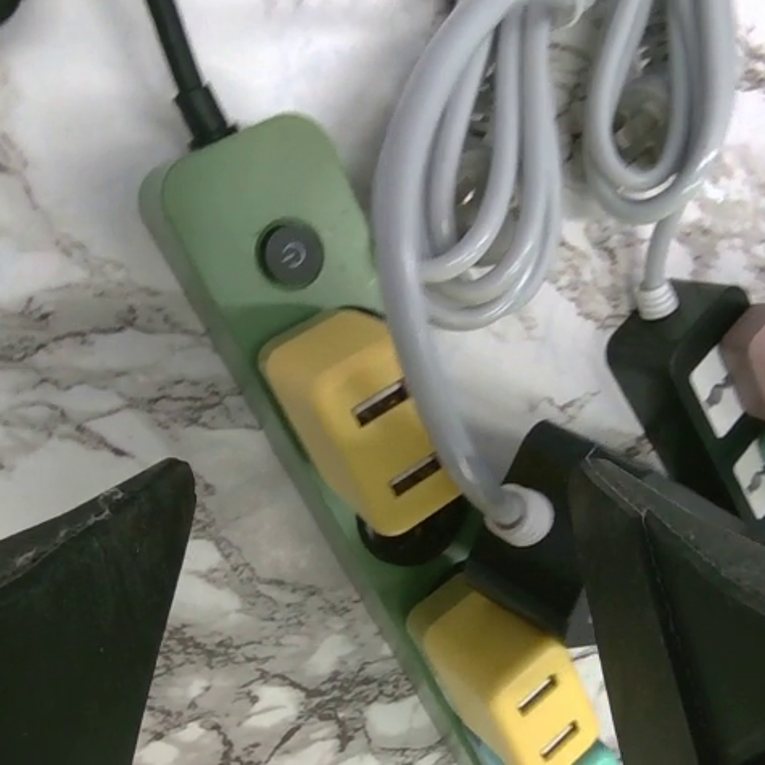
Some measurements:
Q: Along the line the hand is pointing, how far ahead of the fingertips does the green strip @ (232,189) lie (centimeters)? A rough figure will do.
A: 6 centimeters
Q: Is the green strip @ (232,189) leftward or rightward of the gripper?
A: left
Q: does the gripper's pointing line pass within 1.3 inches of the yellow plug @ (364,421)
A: yep
